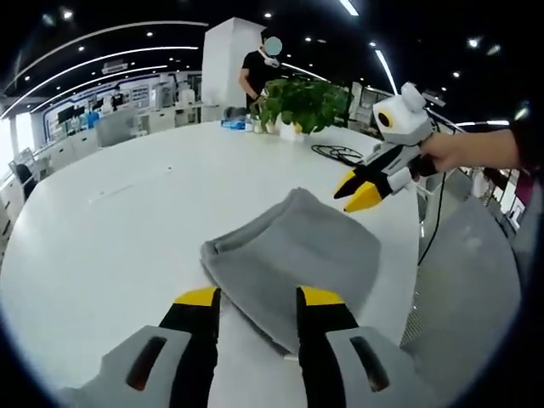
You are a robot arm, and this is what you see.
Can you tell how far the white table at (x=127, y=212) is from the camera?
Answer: 26.9 cm
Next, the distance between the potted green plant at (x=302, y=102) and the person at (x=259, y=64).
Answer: 119.4 cm
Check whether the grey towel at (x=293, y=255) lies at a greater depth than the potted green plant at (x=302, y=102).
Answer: no
